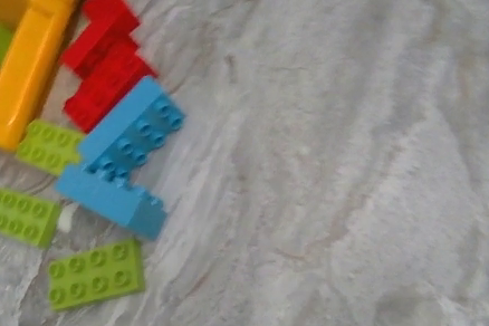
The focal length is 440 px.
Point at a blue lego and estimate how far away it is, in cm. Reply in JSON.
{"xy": [137, 125], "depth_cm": 26.1}
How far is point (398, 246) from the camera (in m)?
0.209
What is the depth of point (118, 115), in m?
0.264
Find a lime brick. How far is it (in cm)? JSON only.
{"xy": [48, 147], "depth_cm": 30.1}
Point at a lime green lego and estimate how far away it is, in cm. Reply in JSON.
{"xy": [107, 271], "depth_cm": 26.0}
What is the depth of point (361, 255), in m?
0.214
